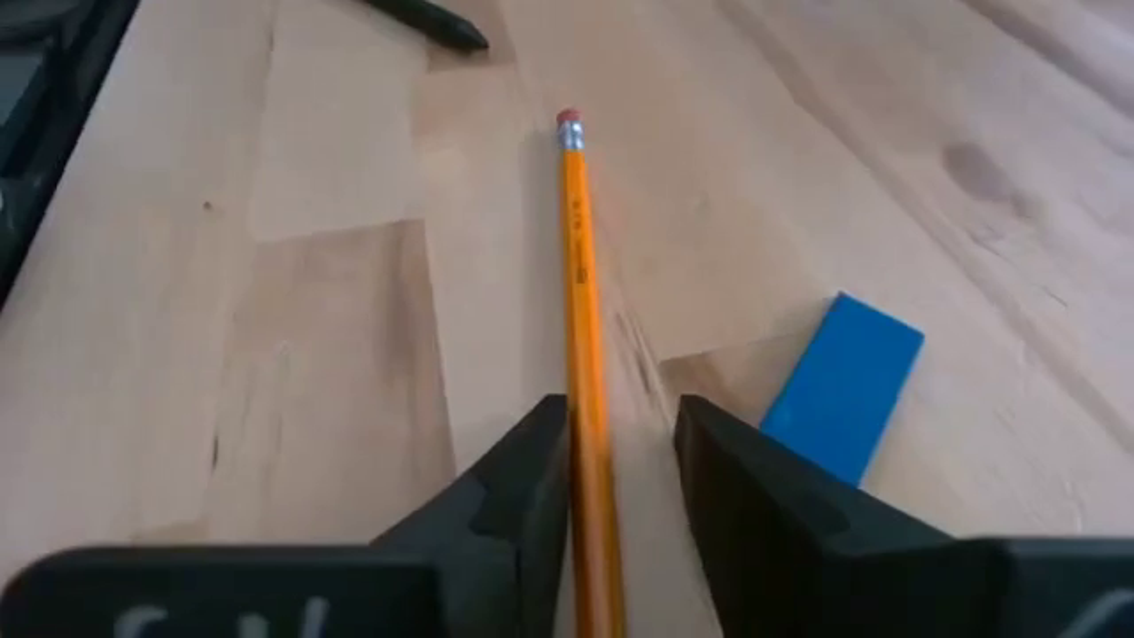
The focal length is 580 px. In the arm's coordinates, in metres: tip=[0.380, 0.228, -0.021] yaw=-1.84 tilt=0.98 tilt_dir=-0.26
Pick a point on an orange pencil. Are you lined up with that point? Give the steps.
Orange pencil: pixel (582, 337)
Spot straight below the gripper: (633, 416)
Offset right in the image ≈ -0.010 m
Offset up in the image ≈ 0.010 m
Image right, in the arm's axes = (cos(yaw), sin(yaw)) = (cos(-1.84), sin(-1.84)) = (-0.266, -0.964)
Image up, in the arm's axes = (-sin(yaw), cos(yaw)) = (0.964, -0.266)
Move = offset right × image right + offset up × image up = -0.010 × (-0.266, -0.964) + 0.010 × (0.964, -0.266) = (0.012, 0.007) m
New position = tip + move = (0.380, 0.228) + (0.012, 0.007) = (0.392, 0.235) m
Length of the move = √(0.012² + 0.007²) = 0.014 m
Lined up (within 0.02 m)? 0.014 < 0.02, so yes
